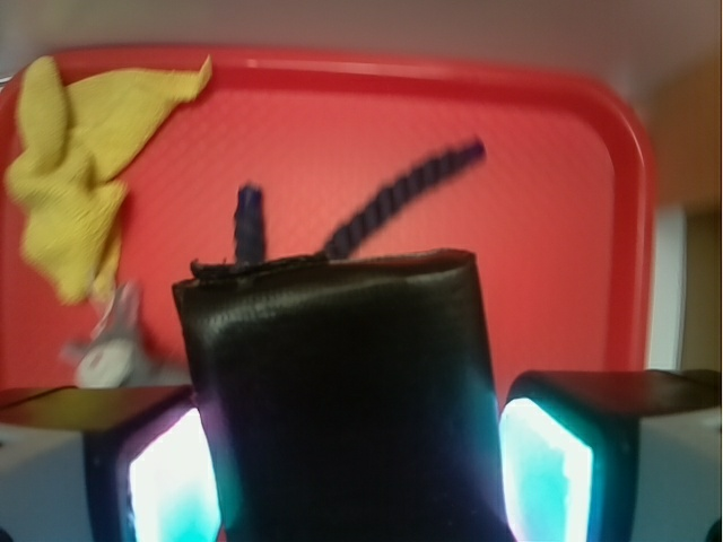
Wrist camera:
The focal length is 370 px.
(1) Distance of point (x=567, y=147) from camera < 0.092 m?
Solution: No.
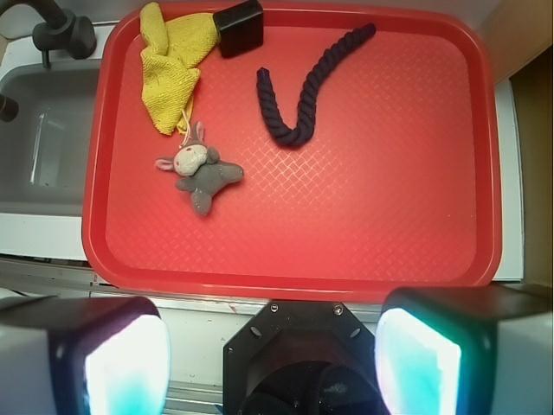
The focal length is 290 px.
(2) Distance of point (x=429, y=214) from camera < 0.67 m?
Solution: Yes.
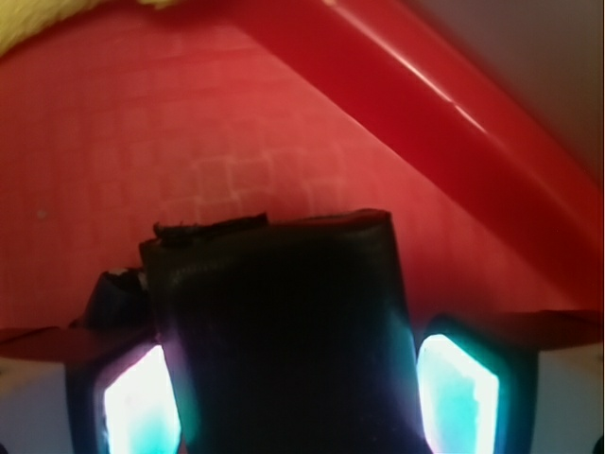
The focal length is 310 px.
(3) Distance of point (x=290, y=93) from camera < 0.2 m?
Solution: Yes.
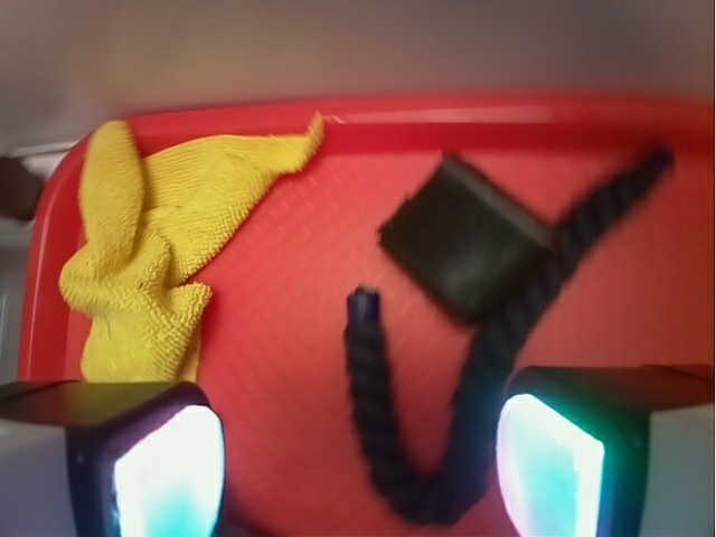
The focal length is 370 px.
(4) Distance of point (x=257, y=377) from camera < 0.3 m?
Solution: Yes.
